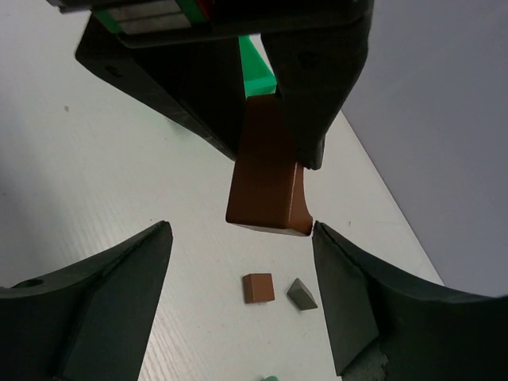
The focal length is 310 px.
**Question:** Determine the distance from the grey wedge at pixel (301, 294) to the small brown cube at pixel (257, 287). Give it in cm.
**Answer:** 6 cm

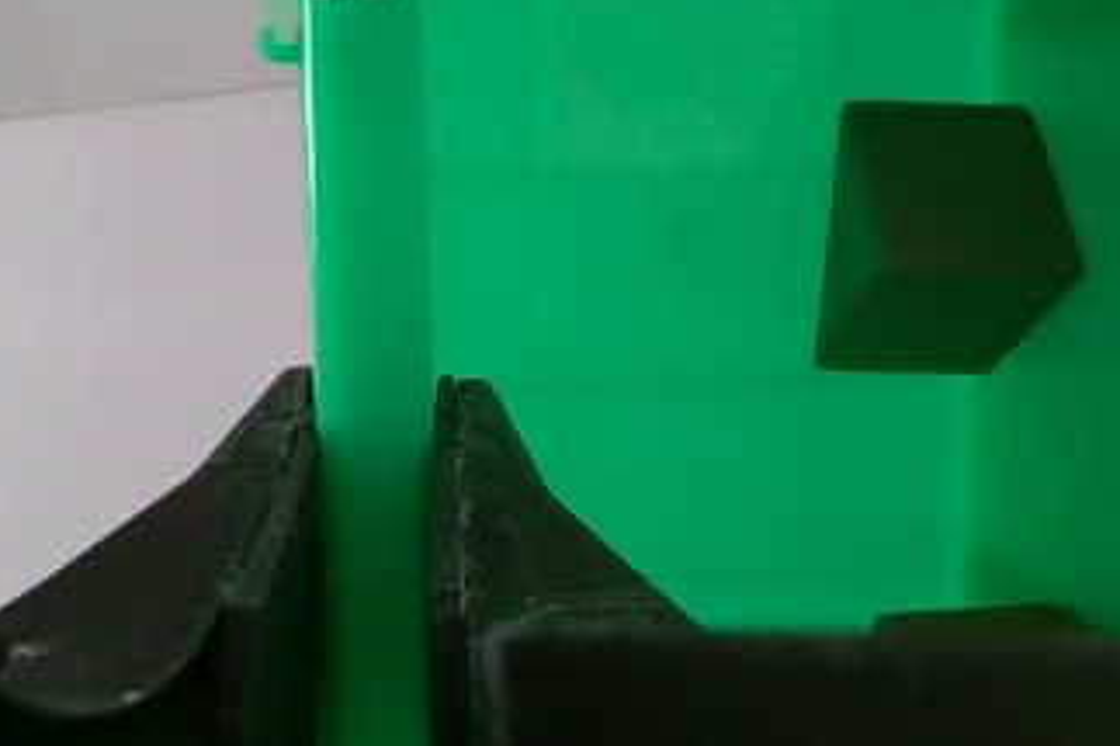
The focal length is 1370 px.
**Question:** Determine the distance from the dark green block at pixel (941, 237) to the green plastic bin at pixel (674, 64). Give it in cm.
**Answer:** 5 cm

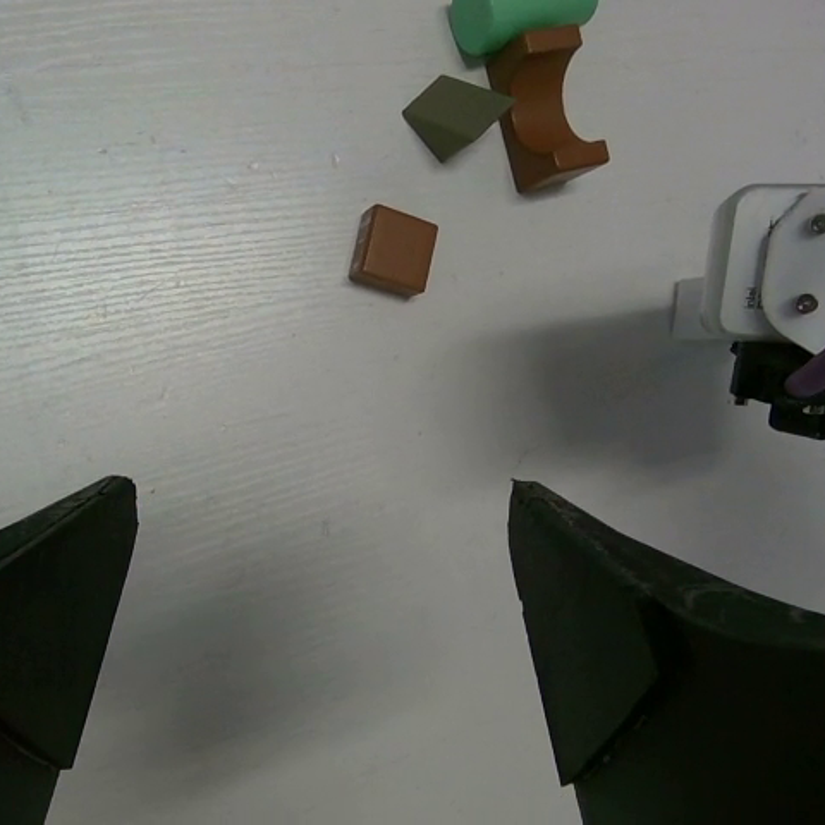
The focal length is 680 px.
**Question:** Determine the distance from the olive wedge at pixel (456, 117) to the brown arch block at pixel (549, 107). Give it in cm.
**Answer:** 5 cm

